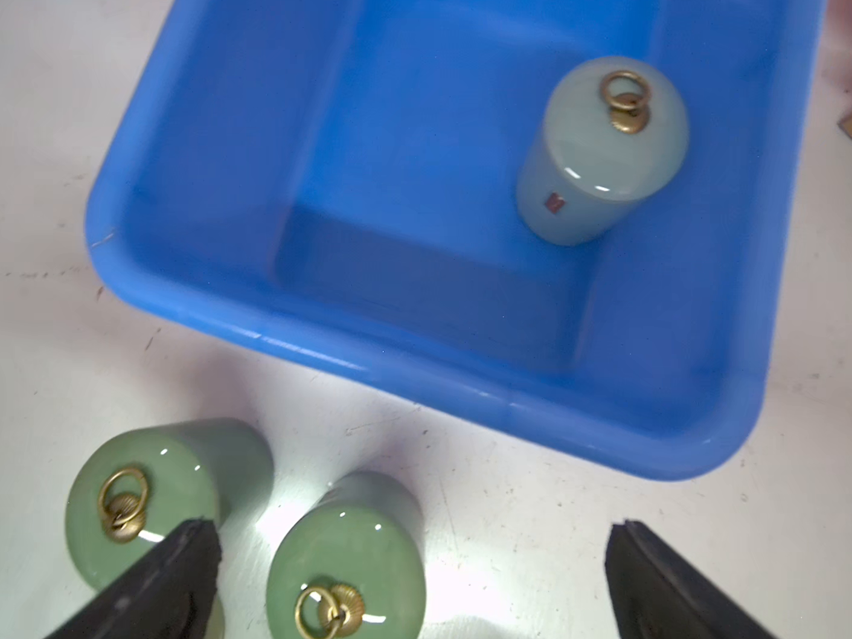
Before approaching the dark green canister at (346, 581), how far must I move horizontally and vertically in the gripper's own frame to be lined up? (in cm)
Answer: left: 3.8, down: 10.9
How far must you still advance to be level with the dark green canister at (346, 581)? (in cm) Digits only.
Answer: 6.0
